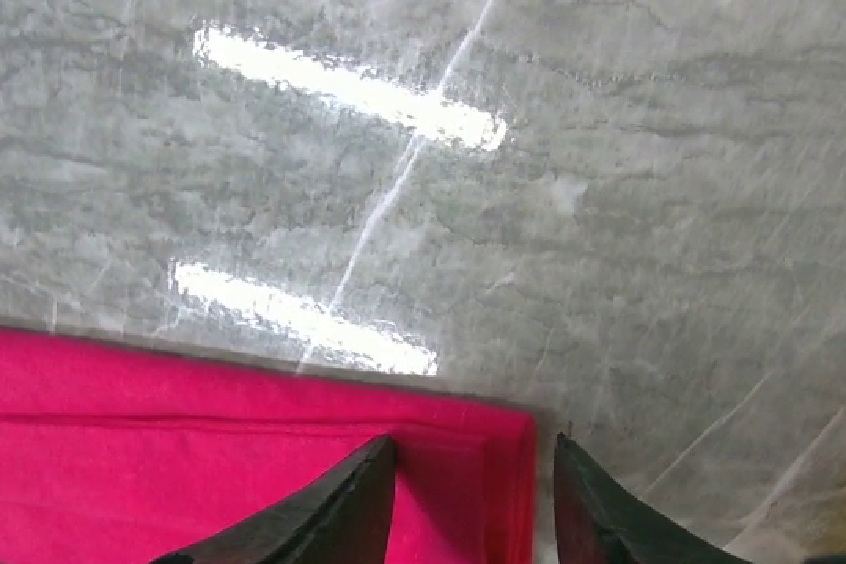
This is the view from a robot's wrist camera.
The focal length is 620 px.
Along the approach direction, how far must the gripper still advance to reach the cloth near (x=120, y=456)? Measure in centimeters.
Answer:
Approx. 1.6 cm.
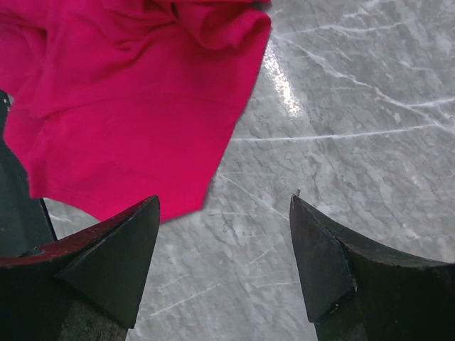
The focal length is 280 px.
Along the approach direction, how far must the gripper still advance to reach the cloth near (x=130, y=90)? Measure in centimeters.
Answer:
Approx. 16.7 cm.
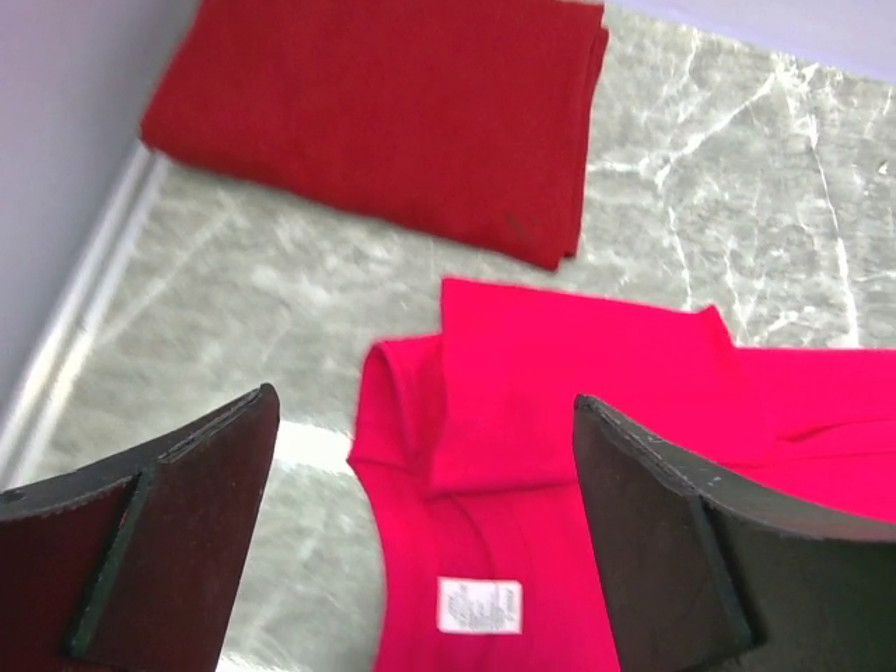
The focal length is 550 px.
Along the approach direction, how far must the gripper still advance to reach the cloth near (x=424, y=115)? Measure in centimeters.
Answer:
Approx. 24.9 cm.
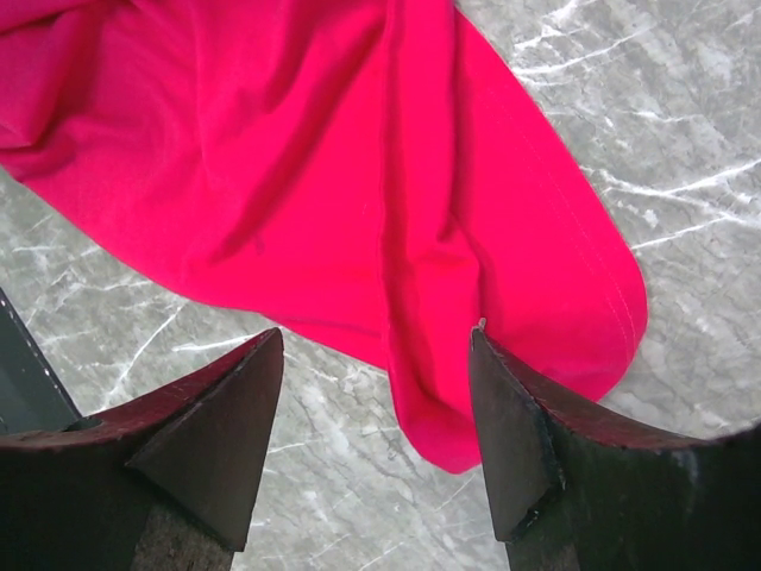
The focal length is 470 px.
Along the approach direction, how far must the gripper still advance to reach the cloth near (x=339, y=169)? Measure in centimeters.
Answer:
Approx. 13.5 cm.
